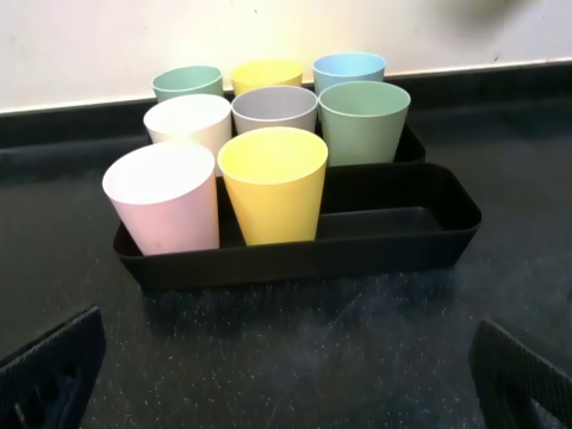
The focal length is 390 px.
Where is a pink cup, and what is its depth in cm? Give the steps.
Position in the image: (160, 188)
Edge pixels: (156, 145), (167, 251)
Size in the image = √((167 − 156)² + (251 − 145)²) = 107 px
Real size ≈ 7.8 cm
Distance = focal length × real size / size in the image = 390 × 7.8 / 107 = 28.4 cm
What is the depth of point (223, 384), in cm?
23.2
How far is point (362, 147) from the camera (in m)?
0.316
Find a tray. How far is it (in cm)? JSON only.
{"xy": [400, 215], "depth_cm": 33.0}
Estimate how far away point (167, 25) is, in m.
0.422
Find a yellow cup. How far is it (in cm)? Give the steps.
Position in the image: (271, 160)
Edge pixels: (270, 127), (280, 242)
Size in the image = √((280 − 270)² + (242 − 127)²) = 115 px
Real size ≈ 8.7 cm
Distance = focal length × real size / size in the image = 390 × 8.7 / 115 = 29.5 cm
